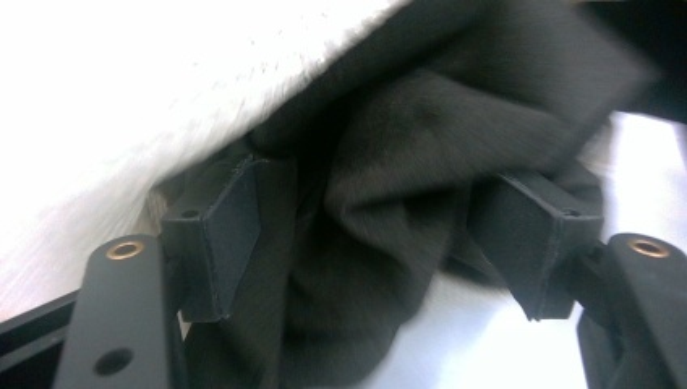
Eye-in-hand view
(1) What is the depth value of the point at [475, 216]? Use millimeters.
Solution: 108
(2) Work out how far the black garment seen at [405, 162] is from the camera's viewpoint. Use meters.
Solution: 0.091
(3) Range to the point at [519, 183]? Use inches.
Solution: 3.5
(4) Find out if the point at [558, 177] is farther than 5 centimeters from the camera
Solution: yes
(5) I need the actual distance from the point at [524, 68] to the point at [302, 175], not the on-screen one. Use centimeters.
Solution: 7.2
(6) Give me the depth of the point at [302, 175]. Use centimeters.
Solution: 11.9
